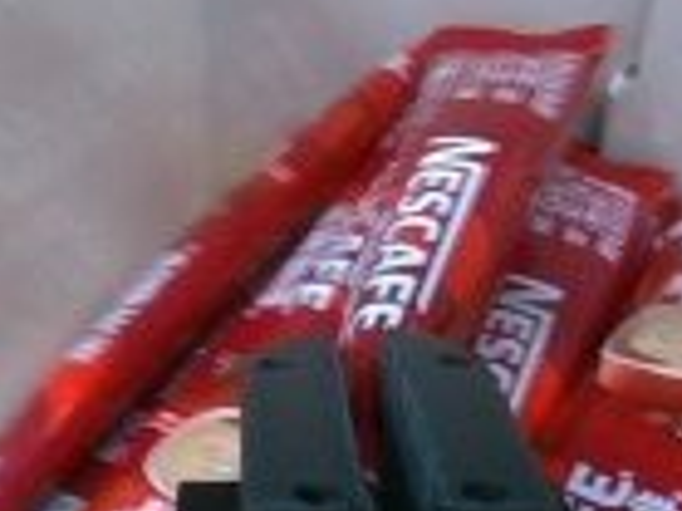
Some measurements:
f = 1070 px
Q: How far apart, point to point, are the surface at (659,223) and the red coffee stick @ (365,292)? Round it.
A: 3 inches
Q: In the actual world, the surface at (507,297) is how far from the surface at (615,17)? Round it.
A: 2 inches
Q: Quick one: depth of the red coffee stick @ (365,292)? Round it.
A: 5 inches
